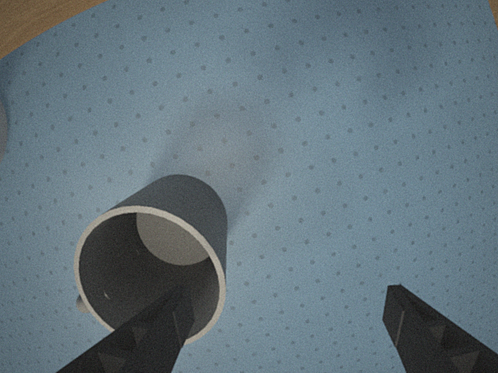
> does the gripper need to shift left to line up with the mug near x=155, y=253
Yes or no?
yes
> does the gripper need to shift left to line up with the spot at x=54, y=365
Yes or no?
yes
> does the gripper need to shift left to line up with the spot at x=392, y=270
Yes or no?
no
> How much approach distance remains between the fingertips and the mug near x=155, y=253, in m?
roughly 0.128m
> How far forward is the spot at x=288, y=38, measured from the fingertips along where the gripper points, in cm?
roughly 15.8cm
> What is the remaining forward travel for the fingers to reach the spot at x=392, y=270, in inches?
roughly 6.8in
